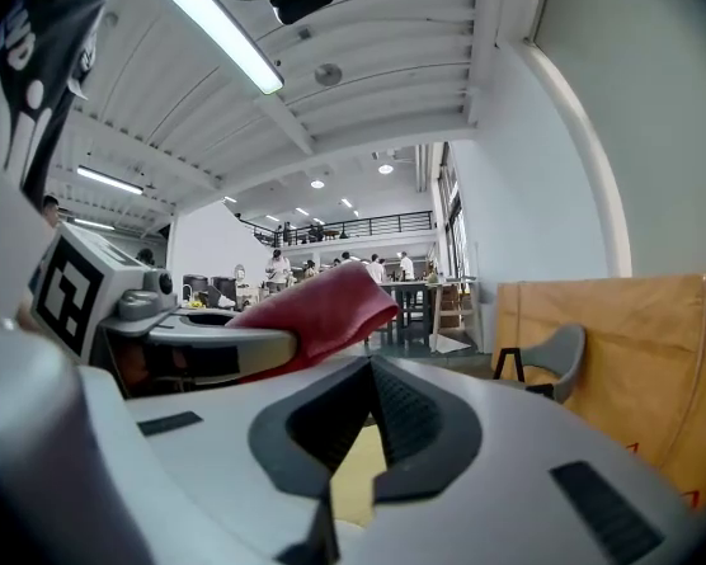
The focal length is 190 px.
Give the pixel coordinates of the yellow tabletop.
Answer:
(352, 475)

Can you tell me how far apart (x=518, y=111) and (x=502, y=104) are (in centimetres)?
27.6

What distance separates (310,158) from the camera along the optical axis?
2129 mm

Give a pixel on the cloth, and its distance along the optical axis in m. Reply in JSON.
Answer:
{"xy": [321, 310], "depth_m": 0.157}

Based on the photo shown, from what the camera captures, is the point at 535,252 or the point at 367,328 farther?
the point at 535,252

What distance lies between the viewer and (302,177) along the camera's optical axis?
372.0 cm

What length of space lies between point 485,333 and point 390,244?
9.925ft

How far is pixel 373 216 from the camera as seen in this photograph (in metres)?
4.351

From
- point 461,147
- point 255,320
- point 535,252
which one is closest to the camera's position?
point 255,320

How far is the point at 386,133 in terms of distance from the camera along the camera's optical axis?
5.879ft

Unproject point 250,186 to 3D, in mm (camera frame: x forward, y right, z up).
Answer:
(2678, -1687, 1515)

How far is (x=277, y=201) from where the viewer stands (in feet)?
13.068

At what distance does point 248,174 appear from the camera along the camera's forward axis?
8.163ft

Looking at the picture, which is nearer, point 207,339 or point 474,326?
point 207,339

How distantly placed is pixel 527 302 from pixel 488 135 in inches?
63.71

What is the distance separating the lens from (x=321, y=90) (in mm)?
1346

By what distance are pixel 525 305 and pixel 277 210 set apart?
4.582 metres

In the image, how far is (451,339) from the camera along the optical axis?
233.2cm

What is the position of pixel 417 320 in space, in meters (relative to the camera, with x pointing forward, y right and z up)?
(2.984, 1.031, -0.634)
